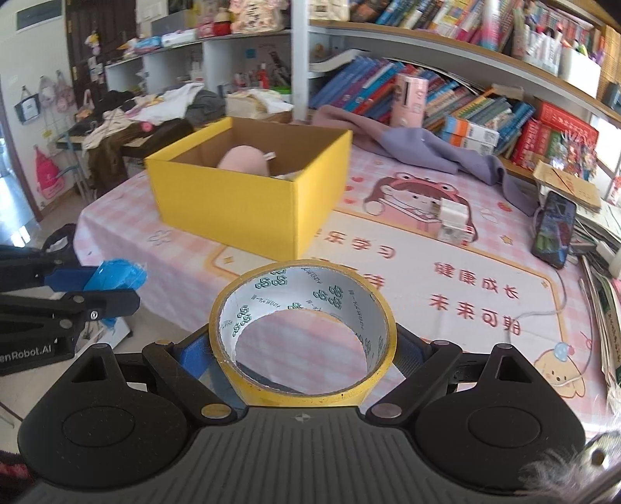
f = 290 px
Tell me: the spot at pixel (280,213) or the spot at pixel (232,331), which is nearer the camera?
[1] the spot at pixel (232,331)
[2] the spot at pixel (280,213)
[1] the spot at pixel (232,331)
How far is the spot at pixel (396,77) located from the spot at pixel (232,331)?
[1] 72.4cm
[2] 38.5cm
[1] 72.4cm
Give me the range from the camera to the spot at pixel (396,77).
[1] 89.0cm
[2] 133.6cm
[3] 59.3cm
[3] 59.3cm
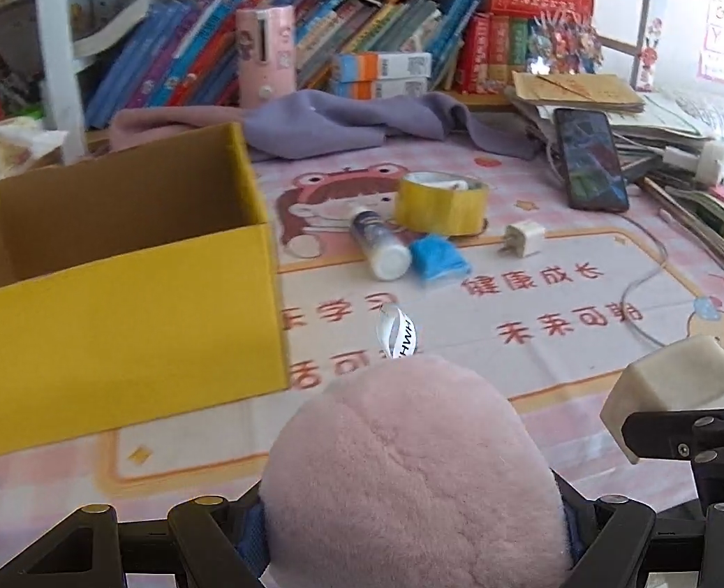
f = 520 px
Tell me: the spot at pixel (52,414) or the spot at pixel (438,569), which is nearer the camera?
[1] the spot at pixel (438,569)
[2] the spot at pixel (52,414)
[1] the spot at pixel (438,569)
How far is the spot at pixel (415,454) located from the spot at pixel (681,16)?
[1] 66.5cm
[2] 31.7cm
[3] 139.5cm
[3] 139.5cm
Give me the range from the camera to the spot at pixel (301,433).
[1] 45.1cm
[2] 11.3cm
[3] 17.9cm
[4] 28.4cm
[2] 11.3cm
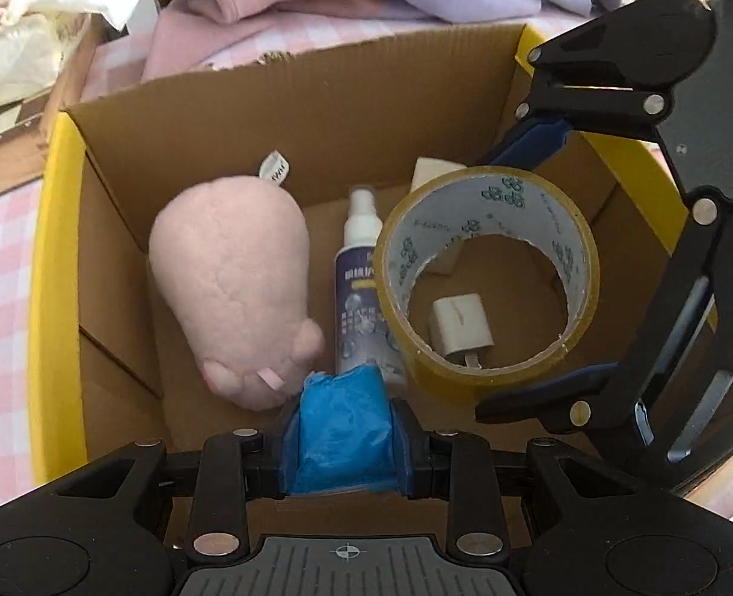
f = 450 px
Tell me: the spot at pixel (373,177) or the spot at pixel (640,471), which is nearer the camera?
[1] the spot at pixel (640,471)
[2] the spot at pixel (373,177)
[1] the spot at pixel (640,471)
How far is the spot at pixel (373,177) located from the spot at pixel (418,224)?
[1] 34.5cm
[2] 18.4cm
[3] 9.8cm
[3] 9.8cm
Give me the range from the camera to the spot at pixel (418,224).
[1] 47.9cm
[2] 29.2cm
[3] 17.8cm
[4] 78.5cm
[3] 17.8cm
